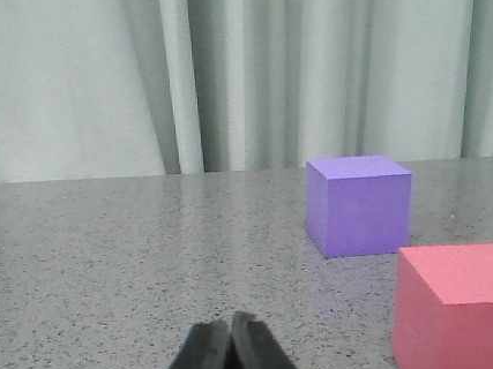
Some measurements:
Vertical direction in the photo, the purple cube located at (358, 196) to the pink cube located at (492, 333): down.
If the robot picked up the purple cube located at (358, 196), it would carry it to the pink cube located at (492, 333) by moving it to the right in the frame.
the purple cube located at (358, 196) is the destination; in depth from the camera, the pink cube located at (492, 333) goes farther
